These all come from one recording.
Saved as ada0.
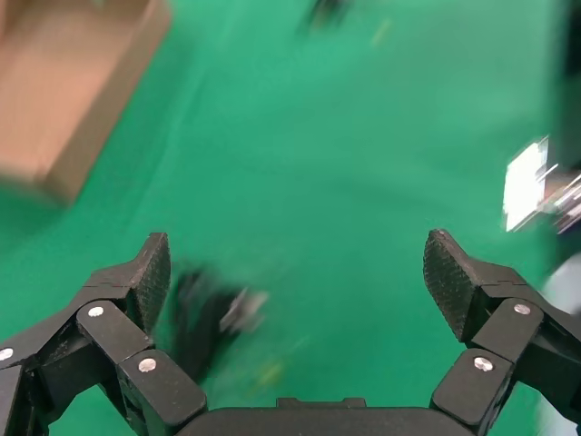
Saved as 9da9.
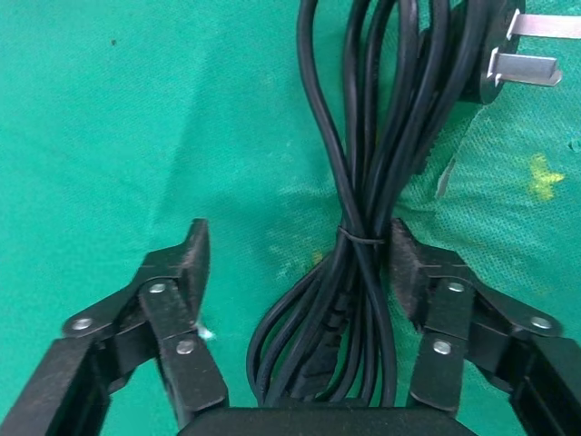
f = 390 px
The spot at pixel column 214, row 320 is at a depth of 19.3 centimeters.
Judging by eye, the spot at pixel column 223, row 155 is 18.2 centimeters from the camera.
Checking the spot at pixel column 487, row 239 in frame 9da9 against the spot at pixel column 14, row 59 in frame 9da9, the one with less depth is the spot at pixel column 487, row 239 in frame 9da9.
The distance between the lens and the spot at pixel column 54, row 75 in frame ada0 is 39.9 centimeters.
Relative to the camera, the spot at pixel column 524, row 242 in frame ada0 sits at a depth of 33.0 centimeters.
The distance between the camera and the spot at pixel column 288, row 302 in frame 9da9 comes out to 17.2 centimeters.
